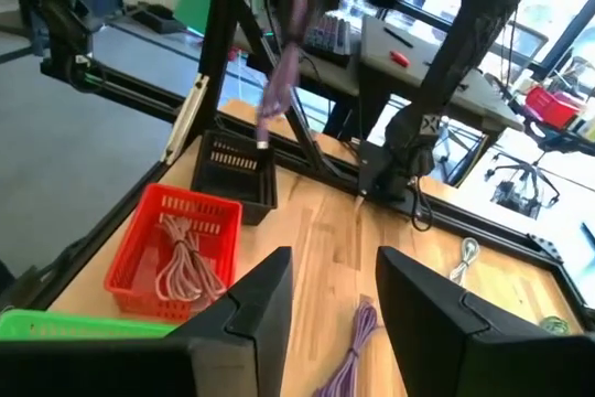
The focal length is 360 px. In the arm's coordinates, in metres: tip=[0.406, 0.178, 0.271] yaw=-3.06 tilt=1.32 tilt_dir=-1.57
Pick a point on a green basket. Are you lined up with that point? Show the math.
Green basket: at (20, 324)
Spot straight below the gripper: below the image
Gap right in the image: about -0.172 m
Gap up in the image: about 0.088 m
Image right, in the arm's axes = (cos(yaw), sin(yaw)) = (cos(-3.06), sin(-3.06)) = (-0.997, -0.082)
Image up, in the arm's axes = (-sin(yaw), cos(yaw)) = (0.082, -0.997)
Move = gap right * image right + gap up * image up = -0.172 * (-0.997, -0.082) + 0.088 * (0.082, -0.997) = (0.179, -0.074) m
Target = tip + move = (0.406, 0.178) + (0.179, -0.074) = (0.585, 0.104) m
Distance to move = sqrt(0.179^2 + (-0.074)^2) = 0.194 m
Lined up (within 0.02 m)? 0.194 >= 0.02, so no
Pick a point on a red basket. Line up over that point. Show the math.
Red basket: at (214, 213)
Spot straight below the gripper: below the image
Gap right in the image: about -0.058 m
Gap up in the image: about 0.280 m
Image right, in the arm's axes = (cos(yaw), sin(yaw)) = (cos(-3.06), sin(-3.06)) = (-0.997, -0.082)
Image up, in the arm's axes = (-sin(yaw), cos(yaw)) = (0.082, -0.997)
Move = gap right * image right + gap up * image up = -0.058 * (-0.997, -0.082) + 0.280 * (0.082, -0.997) = (0.081, -0.274) m
Target = tip + move = (0.406, 0.178) + (0.081, -0.274) = (0.487, -0.096) m
Distance to move = sqrt(0.081^2 + (-0.274)^2) = 0.286 m
Lined up already (within 0.02 m)? 0.286 >= 0.02, so no
